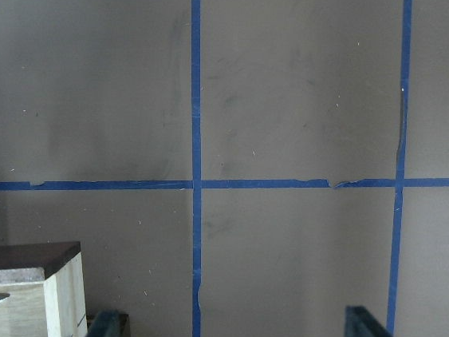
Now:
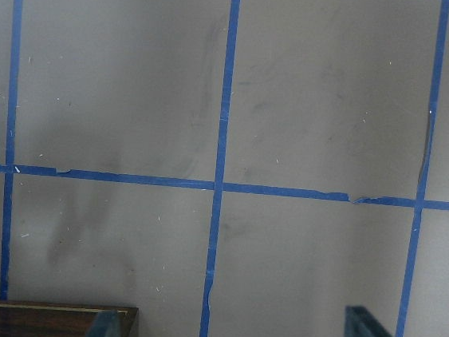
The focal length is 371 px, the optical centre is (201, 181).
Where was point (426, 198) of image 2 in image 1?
[405, 177]
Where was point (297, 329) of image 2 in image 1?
[290, 319]
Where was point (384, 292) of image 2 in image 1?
[372, 274]
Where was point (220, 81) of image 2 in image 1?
[188, 77]
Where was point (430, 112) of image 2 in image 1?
[402, 89]
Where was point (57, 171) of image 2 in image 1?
[31, 184]
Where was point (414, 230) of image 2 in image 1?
[396, 209]
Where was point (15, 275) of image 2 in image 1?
hidden
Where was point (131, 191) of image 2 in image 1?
[109, 197]
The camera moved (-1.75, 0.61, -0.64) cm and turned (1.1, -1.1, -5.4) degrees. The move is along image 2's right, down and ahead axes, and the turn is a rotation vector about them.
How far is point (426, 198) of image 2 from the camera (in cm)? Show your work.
In image 1: (405, 177)
Lens distortion: small
With the camera's turn undone = (405, 177) rotated by (-1.1, 1.1, 5.4) degrees = (414, 204)
Disparity in x = 414 − 426 = -12 px
Pixels from centre = 414 − 201 = 213 px
Depth = (focal length × move right − pixels from centre × move ahead) ÷ disparity = (371 × (-1.75) − 213 × (-0.64)) ÷ (-12) = (-649.25 − (-136.32)) ÷ (-12) = -512.93 ÷ (-12) = 42.7 cm
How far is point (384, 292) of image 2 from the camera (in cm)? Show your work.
In image 1: (372, 274)
Lens distortion: small
With the camera's turn undone = (372, 274) rotated by (-1.1, 1.1, 5.4) degrees = (372, 299)
Disparity in x = 372 − 384 = -12 px
Pixels from centre = 372 − 201 = 171 px
Depth = (focal length × move right − pixels from centre × move ahead) ÷ disparity = (371 × (-1.75) − 171 × (-0.64)) ÷ (-12) = (-649.25 − (-109.44)) ÷ (-12) = -539.81 ÷ (-12) = 45.0 cm
